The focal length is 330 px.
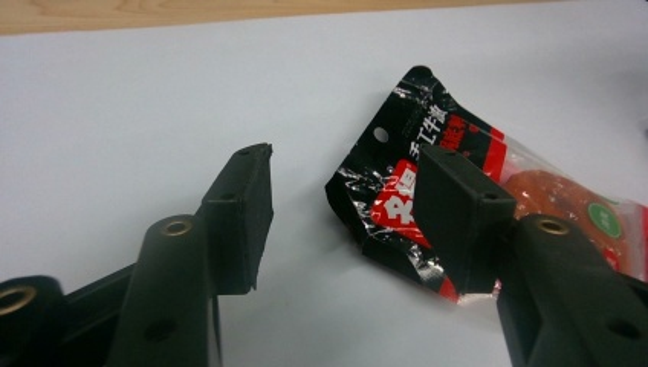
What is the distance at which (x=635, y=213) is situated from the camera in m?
0.170

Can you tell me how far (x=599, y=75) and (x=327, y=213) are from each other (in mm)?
289

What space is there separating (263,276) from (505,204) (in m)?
0.087

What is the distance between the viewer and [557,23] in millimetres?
334

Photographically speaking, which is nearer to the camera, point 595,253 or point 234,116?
point 595,253

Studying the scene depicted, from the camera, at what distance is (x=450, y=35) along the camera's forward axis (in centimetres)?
27.0

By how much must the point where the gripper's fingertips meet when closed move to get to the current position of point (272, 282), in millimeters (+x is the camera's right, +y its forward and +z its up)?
(-24, 17, -42)

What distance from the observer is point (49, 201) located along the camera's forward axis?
127 mm

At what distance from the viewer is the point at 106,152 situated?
0.145 meters

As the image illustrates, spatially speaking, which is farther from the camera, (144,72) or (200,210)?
(144,72)

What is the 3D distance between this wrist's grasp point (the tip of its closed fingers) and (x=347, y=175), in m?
0.035

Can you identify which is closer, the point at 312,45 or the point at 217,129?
the point at 217,129

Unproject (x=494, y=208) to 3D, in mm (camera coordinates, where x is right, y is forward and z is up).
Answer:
(39, 75, -6)

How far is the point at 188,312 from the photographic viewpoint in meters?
0.053

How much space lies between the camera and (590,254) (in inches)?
2.50

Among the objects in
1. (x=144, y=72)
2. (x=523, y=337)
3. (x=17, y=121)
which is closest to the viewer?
(x=523, y=337)

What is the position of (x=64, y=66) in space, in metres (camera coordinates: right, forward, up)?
(-0.134, 0.170, 0.061)

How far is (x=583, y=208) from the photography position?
0.149 meters

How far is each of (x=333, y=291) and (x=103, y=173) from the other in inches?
4.21

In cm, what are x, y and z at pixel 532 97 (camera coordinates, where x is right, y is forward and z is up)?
(15.2, 24.0, 6.3)

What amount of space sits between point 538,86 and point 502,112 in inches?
2.38

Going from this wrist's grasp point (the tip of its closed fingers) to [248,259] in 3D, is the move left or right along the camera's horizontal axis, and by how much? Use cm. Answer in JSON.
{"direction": "left", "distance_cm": 2.3}

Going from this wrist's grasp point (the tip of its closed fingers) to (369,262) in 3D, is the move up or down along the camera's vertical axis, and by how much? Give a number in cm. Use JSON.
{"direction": "down", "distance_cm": 3.7}

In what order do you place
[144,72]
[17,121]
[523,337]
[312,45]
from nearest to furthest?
[523,337], [17,121], [144,72], [312,45]

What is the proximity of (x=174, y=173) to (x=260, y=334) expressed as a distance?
0.077m

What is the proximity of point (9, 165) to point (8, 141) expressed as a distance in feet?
0.046

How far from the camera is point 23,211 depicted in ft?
0.402
